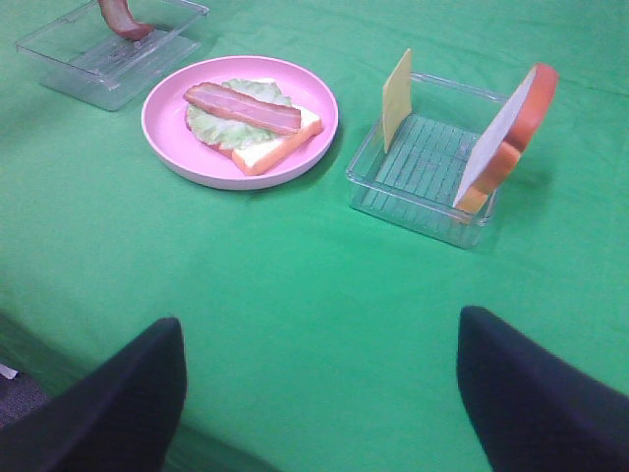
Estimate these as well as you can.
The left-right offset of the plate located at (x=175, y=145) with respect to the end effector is 137mm to the left.
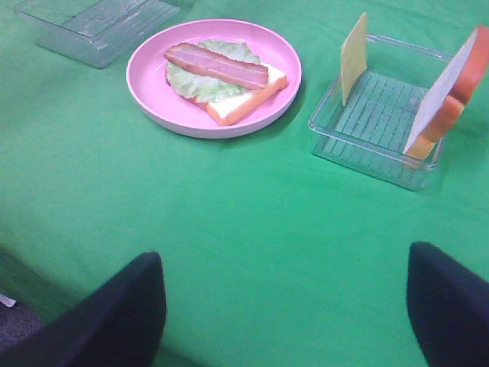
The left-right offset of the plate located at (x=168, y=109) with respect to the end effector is 121mm to the left.
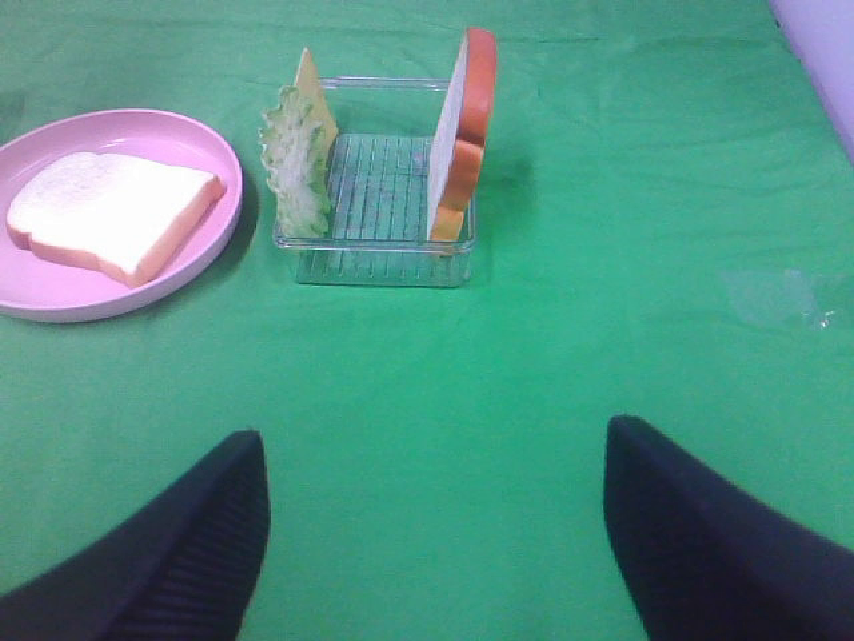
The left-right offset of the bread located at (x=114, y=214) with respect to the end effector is 211mm to the left.
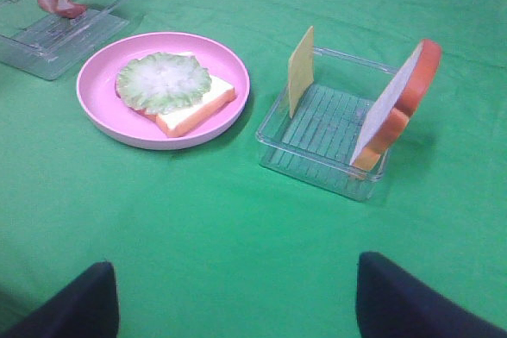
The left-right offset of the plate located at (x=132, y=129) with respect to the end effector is 106mm to the left.
